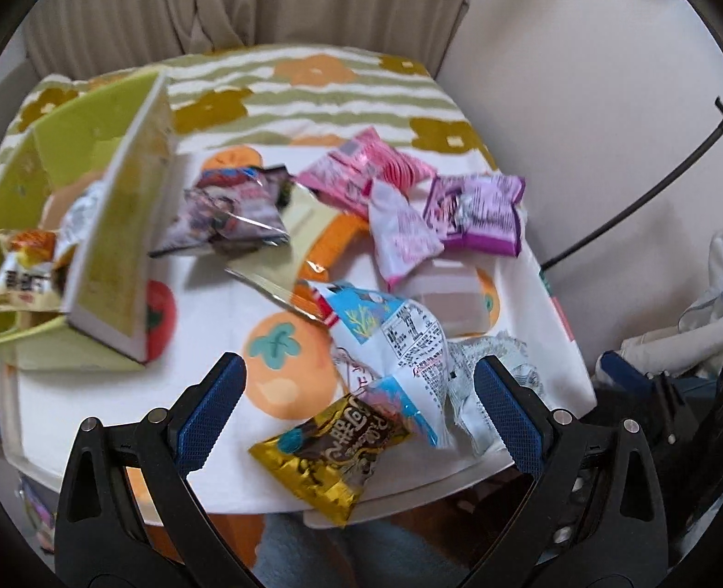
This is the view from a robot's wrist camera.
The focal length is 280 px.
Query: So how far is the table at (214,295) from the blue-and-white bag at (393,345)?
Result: I get 173 mm.
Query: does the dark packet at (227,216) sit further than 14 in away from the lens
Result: No
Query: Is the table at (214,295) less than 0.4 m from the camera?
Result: Yes
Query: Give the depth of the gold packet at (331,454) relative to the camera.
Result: Looks like 169 mm.
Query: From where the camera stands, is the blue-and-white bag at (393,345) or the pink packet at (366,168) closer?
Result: The blue-and-white bag is closest.
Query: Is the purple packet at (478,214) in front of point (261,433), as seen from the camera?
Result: No
